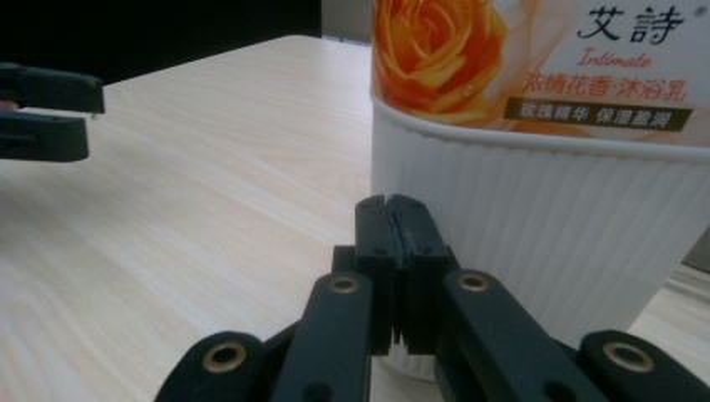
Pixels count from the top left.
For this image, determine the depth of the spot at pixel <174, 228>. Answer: 238 millimeters
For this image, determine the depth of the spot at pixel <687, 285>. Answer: 194 millimeters
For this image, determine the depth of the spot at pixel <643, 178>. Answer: 78 millimeters
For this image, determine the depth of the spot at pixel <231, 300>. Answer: 191 millimeters
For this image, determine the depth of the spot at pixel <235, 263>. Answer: 212 millimeters
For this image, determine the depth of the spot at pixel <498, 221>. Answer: 89 millimeters
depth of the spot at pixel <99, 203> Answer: 260 millimeters
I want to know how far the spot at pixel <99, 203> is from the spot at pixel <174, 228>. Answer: 71 millimeters
